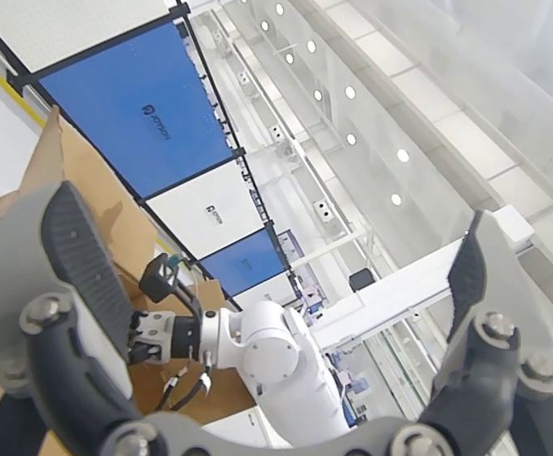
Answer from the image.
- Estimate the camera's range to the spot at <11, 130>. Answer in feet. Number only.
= 6.9
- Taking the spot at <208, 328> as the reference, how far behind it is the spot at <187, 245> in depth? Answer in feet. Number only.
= 13.2
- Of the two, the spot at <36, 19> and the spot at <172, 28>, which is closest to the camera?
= spot at <36, 19>
